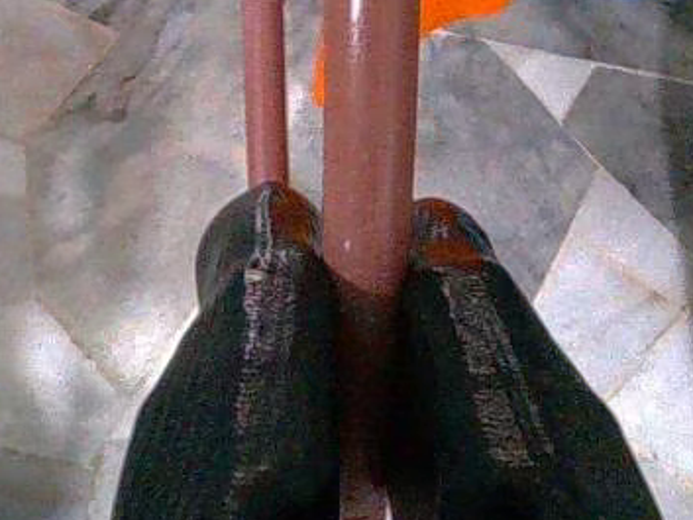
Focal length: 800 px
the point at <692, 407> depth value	807 mm
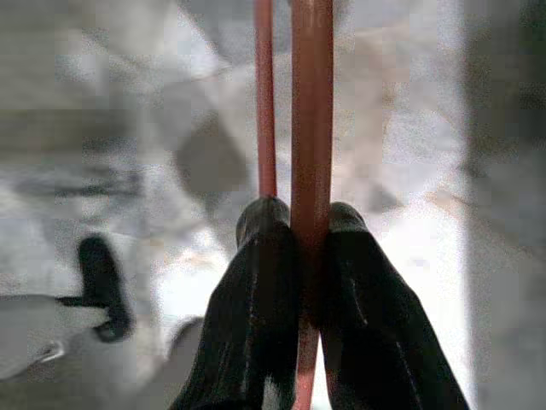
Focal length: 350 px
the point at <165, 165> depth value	612 mm
